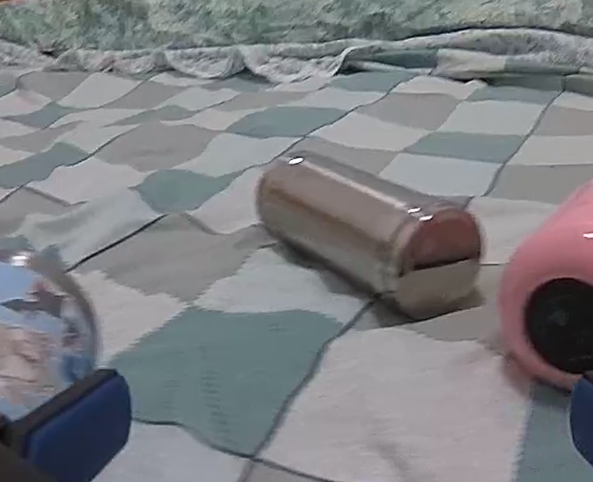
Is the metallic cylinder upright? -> No, lying on its side
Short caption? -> Metallic cylinder on a checkered cloth
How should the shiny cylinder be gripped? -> Around its middle, firmly
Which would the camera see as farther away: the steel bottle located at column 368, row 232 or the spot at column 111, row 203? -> The spot at column 111, row 203
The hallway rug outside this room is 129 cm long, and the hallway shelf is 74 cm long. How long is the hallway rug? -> The hallway rug is 129 cm long.
